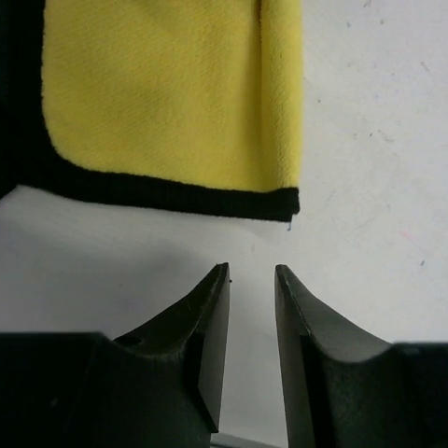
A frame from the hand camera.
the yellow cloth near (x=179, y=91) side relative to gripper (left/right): left
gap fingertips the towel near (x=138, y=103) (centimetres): 8
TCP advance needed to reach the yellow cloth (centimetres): 6
